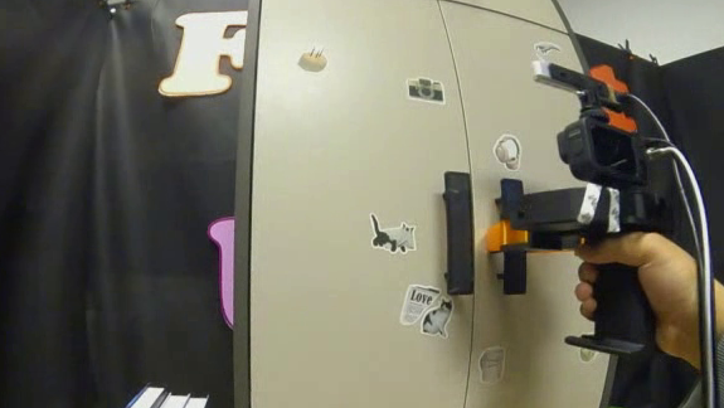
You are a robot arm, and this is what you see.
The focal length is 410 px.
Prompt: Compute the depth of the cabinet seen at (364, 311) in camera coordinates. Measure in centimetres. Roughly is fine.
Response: 41 cm

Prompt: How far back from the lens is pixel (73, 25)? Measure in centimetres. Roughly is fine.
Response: 64 cm

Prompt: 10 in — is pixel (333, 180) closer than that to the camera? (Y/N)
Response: N

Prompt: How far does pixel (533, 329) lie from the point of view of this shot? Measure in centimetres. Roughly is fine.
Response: 46 cm

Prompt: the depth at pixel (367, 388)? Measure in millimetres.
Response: 396 mm

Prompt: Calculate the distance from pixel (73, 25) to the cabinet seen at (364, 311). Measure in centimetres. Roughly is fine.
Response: 88 cm

